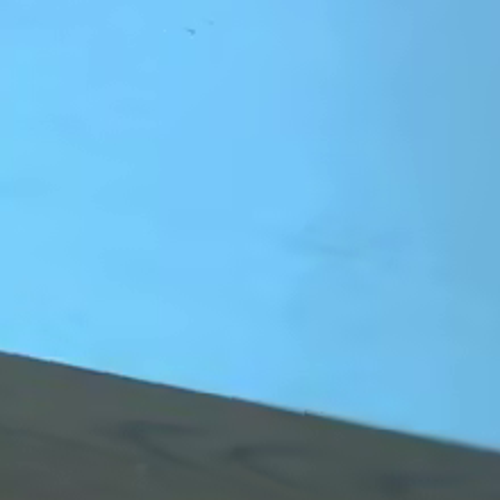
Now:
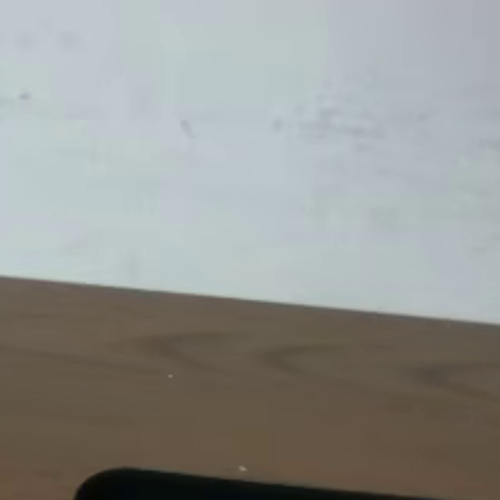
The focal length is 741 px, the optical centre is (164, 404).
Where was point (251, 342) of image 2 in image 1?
[218, 438]
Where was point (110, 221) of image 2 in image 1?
[93, 307]
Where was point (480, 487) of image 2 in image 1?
out of view
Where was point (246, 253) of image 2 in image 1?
[220, 351]
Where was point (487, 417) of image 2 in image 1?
out of view
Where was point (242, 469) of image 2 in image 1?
out of view
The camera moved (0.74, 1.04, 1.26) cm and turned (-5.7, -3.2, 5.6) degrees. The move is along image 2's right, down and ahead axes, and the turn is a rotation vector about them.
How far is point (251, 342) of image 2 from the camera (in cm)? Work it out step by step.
Same point in image 1: (218, 438)
Lens distortion: small
With the camera's turn undone = (218, 438) rotated by (5.7, 3.2, -5.6) degrees = (259, 357)
Shift in y = 357 − 342 = 15 px
Pixels from centre = 357 − 404 = -47 px
Depth = (focal length × move down − pixels from centre × move ahead) ÷ shift = (741 × 1.04 − (-47) × 1.26) ÷ 15 = (770.64 − (-59.22)) ÷ 15 = 829.86 ÷ 15 = 55.3 cm
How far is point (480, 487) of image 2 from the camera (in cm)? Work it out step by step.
Same point in image 1: out of view, so can't triangulate
Depth ≈ 41.3 cm
